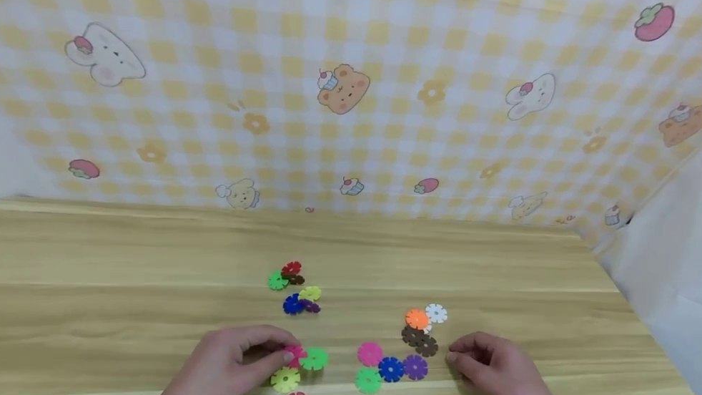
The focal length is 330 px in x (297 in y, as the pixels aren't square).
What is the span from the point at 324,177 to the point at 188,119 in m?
0.203

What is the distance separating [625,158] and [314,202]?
1.707 feet

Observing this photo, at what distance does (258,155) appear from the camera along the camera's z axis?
19.43 inches

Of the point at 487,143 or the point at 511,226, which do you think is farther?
the point at 511,226

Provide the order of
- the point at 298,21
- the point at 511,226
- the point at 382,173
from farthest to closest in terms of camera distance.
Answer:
1. the point at 511,226
2. the point at 382,173
3. the point at 298,21

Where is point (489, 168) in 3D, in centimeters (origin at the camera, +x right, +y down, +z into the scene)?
(22.5, -5.1, 53.4)

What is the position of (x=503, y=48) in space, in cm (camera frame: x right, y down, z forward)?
(18.2, -19.6, 40.3)

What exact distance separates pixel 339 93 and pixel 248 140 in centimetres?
14.6

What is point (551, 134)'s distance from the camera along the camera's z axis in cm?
49.5

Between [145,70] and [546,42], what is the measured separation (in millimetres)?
464

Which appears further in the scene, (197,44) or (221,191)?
(221,191)

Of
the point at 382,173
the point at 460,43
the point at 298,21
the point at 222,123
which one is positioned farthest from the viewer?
the point at 382,173

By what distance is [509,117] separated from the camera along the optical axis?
0.461 metres

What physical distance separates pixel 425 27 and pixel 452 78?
7.6 centimetres

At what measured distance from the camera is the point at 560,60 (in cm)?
41.2

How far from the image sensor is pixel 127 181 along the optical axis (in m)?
0.513

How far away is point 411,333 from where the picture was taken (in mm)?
434

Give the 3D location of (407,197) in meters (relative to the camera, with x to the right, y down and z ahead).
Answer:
(0.098, 0.000, 0.573)

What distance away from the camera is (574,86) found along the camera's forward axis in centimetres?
43.9

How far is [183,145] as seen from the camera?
18.72 inches

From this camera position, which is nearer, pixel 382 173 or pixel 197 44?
pixel 197 44

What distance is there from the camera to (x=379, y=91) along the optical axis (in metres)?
0.438

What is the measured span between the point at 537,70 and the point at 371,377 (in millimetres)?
467
